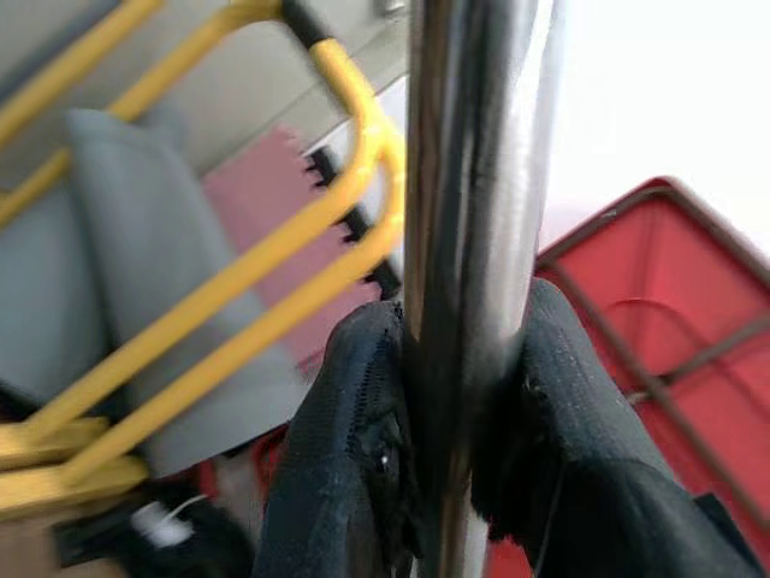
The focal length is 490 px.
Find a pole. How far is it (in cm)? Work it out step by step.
Pixel: (485, 265)
Edges: (406, 285), (528, 290)
Size in pixels = sqrt((528 - 406)**2 + (290 - 285)**2) = 122 px
Physical size ~ 1.6 cm
Depth = focal length * physical size / size in pixels = 490 * 1.6 / 122 = 6.4 cm
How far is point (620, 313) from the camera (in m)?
0.742
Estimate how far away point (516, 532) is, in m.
0.068
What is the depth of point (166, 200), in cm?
85.6
